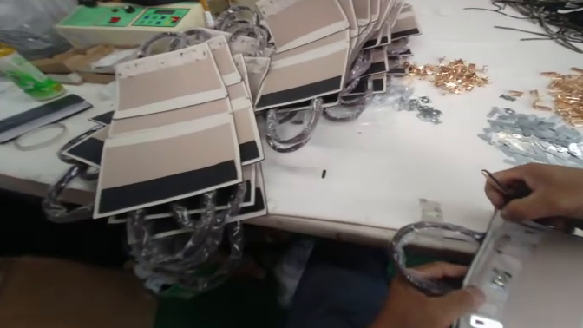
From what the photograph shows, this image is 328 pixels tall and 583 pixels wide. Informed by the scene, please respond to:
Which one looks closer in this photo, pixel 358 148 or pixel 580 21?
pixel 358 148

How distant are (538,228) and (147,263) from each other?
443mm

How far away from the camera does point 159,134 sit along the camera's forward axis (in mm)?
474

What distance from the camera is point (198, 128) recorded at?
466 millimetres

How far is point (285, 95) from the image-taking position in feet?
1.58

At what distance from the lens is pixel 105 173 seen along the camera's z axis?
454 millimetres

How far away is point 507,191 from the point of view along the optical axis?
0.29 metres

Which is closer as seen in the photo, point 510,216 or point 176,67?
point 510,216

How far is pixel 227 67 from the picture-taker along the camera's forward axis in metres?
0.52

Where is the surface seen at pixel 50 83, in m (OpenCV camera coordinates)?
(-0.626, -0.297, 0.812)

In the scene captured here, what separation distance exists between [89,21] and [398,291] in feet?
3.80

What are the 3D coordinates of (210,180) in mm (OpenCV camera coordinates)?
(-123, 27, 491)

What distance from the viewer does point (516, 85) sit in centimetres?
51.8

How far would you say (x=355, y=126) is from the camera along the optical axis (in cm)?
52.7

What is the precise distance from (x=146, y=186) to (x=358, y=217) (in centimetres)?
33.5

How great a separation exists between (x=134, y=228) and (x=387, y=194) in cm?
34.3

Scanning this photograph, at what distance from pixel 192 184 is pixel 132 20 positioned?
71.4 cm

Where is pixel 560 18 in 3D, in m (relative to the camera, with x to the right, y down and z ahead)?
(0.944, -0.668, 0.689)

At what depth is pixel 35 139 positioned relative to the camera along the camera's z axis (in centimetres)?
67.8

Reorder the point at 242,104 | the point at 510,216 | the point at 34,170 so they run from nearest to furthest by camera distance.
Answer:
the point at 510,216 < the point at 242,104 < the point at 34,170

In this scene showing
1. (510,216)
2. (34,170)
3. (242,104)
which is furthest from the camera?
(34,170)

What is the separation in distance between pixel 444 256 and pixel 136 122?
540 mm
